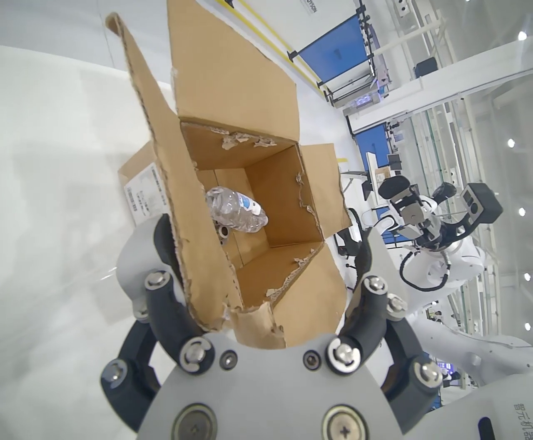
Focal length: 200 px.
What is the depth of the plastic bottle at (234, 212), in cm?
38.3
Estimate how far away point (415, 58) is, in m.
4.37
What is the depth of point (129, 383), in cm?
6.3
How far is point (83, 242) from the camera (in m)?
0.24
